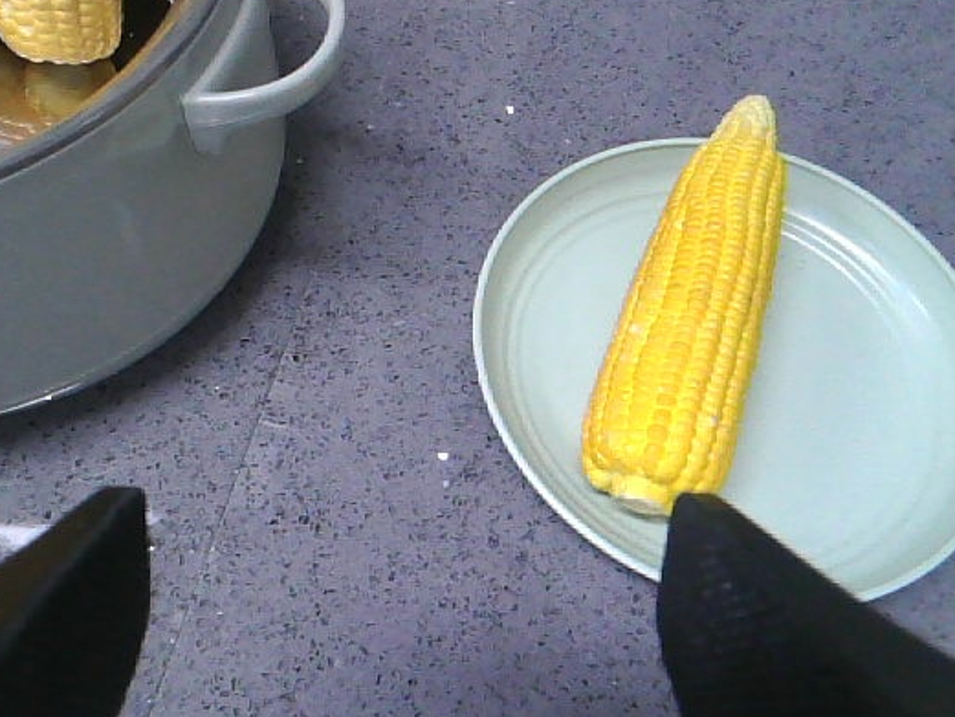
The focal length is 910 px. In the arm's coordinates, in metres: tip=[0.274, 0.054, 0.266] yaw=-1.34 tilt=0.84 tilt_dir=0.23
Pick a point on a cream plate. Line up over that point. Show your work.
Cream plate: pixel (867, 463)
Where the gripper would land: (399, 702)
Offset right in the picture ≈ 0.173 m
Offset up in the picture ≈ 0.086 m
Picture right, in the arm's axes = (cos(yaw), sin(yaw)) = (cos(-1.34), sin(-1.34)) = (0.229, -0.973)
Picture up, in the arm's axes = (-sin(yaw), cos(yaw)) = (0.973, 0.229)
Move = offset right * picture right + offset up * picture up = 0.173 * (0.229, -0.973) + 0.086 * (0.973, 0.229) = (0.123, -0.149) m
Target = tip + move = (0.274, 0.054) + (0.123, -0.149) = (0.397, -0.095) m
Length of the move = sqrt(0.123^2 + (-0.149)^2) = 0.193 m
Lined up already (within 0.02 m)? 0.193 >= 0.02, so no
